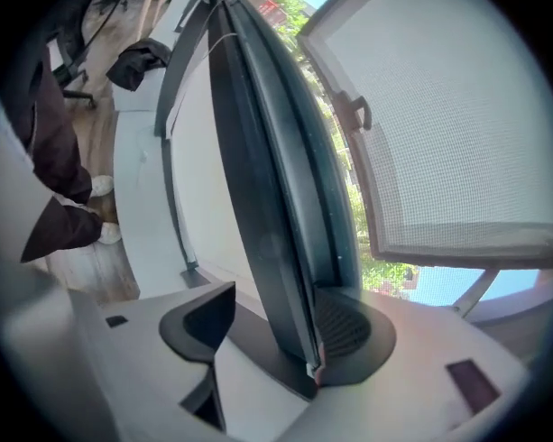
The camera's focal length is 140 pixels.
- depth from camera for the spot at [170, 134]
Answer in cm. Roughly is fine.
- 61 centimeters
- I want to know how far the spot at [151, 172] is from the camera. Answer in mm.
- 600 millimeters
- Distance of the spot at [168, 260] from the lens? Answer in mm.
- 645 millimeters
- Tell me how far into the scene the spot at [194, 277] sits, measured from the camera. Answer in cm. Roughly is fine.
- 61 centimeters
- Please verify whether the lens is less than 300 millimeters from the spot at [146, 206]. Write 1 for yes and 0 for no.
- 0
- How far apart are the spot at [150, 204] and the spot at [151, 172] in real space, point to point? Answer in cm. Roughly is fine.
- 19 centimeters
